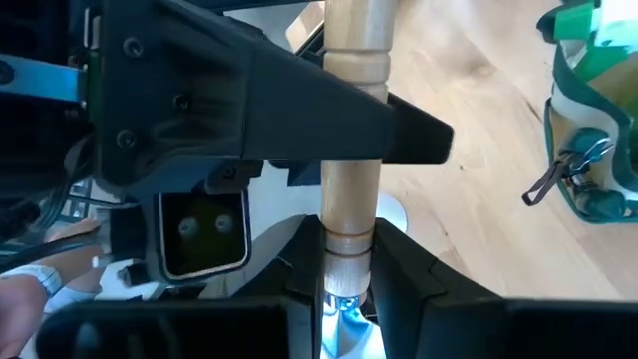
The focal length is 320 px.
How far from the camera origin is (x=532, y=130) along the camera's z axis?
1.046 feet

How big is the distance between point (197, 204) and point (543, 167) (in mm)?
316

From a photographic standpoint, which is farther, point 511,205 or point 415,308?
point 511,205

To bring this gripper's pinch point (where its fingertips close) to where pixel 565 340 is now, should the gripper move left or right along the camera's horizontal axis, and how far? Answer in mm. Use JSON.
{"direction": "right", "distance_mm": 17}

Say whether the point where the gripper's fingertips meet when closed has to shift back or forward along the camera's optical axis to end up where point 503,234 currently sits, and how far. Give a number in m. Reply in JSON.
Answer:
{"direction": "forward", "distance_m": 0.203}

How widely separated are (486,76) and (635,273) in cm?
22.9

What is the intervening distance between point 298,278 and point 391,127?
0.042m

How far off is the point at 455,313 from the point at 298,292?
0.089 ft

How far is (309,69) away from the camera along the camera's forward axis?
7.5cm

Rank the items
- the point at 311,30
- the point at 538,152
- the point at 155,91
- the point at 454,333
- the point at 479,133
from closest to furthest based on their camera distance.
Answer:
the point at 454,333
the point at 155,91
the point at 538,152
the point at 479,133
the point at 311,30

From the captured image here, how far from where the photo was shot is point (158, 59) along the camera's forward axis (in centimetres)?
8.0

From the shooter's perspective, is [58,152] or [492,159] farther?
[492,159]

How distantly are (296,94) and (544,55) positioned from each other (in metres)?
0.364

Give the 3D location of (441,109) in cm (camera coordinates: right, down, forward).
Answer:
(15.1, -8.3, 39.4)

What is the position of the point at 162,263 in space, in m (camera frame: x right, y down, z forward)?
(-0.059, 0.033, 0.124)

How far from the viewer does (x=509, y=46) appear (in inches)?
14.03

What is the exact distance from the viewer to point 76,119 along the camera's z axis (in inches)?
3.56

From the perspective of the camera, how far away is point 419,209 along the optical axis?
37.8 cm

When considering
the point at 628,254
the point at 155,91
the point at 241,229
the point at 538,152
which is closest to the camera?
the point at 155,91

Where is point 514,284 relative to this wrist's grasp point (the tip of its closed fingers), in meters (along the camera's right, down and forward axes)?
(0.171, 0.080, 0.186)

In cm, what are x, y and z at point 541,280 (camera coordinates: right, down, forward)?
(19.8, 9.1, 28.2)

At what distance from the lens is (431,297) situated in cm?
6.0

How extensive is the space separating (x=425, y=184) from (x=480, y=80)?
0.444 feet

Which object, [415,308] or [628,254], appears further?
[628,254]

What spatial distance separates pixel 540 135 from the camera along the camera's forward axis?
313 mm

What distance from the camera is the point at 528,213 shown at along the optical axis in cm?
30.3

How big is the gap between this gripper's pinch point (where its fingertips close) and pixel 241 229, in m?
0.056
